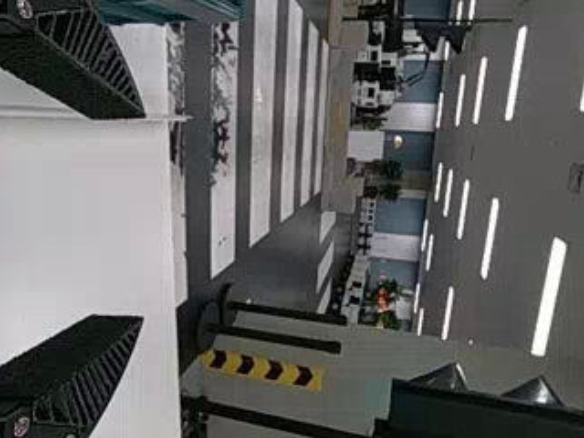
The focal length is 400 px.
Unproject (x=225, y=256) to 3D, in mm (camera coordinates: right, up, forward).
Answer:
(-474, -266, 2806)

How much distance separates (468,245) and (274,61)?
18.508 ft

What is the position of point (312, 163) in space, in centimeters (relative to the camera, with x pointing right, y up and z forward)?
(29.1, 78.7, 559.9)

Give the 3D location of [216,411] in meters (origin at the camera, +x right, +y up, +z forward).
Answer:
(-0.325, -0.824, 1.681)

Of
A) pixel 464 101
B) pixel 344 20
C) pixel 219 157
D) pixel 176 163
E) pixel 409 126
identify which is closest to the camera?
pixel 176 163

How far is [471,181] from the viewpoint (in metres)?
7.73

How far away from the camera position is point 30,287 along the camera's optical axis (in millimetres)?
375

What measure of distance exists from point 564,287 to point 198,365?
3.20m

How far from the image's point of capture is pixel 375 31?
323.90 inches

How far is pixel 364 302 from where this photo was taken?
417.60 inches

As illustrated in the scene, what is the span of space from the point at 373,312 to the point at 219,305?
8258mm

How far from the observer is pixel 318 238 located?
22.256ft

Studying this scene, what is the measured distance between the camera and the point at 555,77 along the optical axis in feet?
13.84

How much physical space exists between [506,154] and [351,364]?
4.55 metres

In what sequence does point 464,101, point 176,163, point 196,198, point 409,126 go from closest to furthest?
point 176,163 → point 196,198 → point 464,101 → point 409,126

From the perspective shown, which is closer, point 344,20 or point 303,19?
point 303,19

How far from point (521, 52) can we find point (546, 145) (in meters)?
1.94

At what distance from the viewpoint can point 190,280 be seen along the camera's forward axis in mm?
2324

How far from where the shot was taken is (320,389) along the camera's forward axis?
2397 mm

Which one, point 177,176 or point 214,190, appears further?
point 214,190

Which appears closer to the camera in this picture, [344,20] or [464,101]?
[344,20]

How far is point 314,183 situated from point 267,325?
3.13 metres

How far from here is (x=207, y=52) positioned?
2.24 metres
